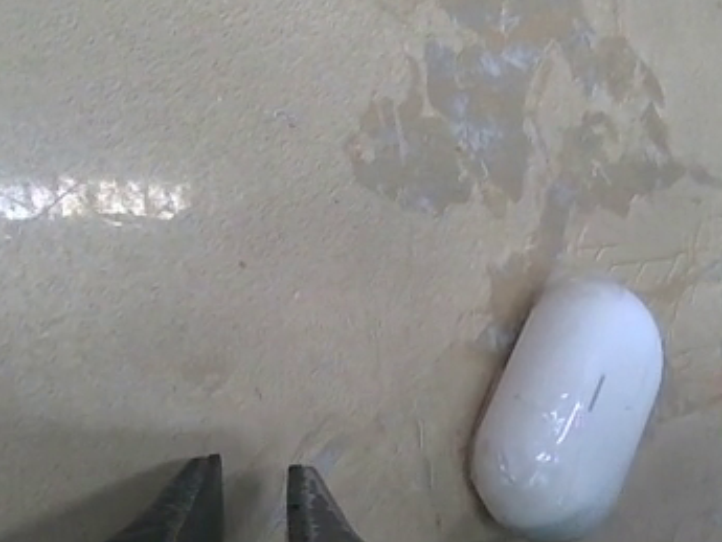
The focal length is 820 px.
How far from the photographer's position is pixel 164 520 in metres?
0.107

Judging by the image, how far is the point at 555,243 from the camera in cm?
22.1

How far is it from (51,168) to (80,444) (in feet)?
0.153

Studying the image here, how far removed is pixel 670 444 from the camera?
0.251m

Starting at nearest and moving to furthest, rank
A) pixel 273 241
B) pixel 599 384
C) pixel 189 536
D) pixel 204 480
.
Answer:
pixel 189 536
pixel 204 480
pixel 273 241
pixel 599 384

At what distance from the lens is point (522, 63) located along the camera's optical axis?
0.711 feet

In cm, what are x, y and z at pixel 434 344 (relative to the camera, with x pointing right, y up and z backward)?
(1.7, -1.7, -18.9)

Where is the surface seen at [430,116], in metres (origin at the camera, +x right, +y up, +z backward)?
(0.015, 0.035, -0.194)

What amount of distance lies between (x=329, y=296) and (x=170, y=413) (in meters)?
0.043

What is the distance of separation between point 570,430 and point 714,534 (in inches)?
4.68

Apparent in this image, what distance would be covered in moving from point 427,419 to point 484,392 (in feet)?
0.065

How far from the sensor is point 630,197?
0.245m

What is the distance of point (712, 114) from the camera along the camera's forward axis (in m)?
0.278

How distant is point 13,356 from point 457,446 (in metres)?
0.105

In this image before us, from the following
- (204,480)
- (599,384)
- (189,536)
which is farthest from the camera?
(599,384)

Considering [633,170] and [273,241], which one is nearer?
[273,241]

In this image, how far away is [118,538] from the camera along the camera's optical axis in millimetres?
99

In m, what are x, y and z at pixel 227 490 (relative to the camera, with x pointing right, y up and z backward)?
(-0.026, -0.042, -0.151)

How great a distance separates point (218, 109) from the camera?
0.157 m

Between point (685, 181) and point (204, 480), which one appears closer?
point (204, 480)

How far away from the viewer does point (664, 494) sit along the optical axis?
248 millimetres

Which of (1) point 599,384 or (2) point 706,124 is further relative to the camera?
(2) point 706,124

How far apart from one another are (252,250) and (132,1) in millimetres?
50
